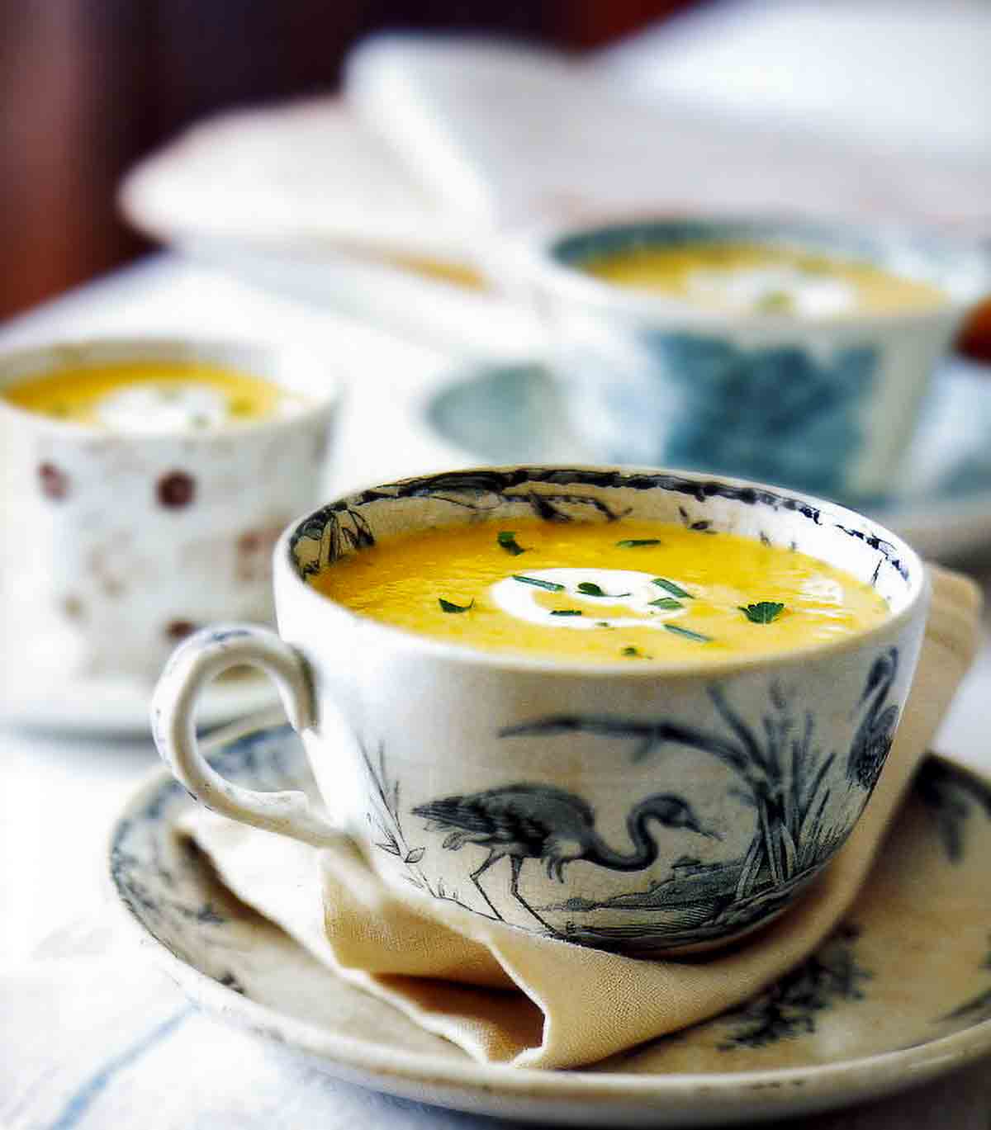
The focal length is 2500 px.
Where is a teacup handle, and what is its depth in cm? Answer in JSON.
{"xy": [183, 732], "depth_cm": 42.3}
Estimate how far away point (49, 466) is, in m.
0.580
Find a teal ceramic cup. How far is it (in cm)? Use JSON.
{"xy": [748, 355], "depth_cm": 67.8}
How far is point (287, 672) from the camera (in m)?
0.425
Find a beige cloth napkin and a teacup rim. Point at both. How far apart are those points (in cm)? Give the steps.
Beige cloth napkin: pixel (557, 974), depth ≈ 41.8 cm
Teacup rim: pixel (616, 666), depth ≈ 39.9 cm
Offset across the image ≈ 5.3 cm
Depth offset = 41.8 − 39.9 = 1.9 cm
Distance = √(offset across the image² + depth offset²) = √(5.3² + 1.9²) = 5.6 cm
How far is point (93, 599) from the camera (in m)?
0.600
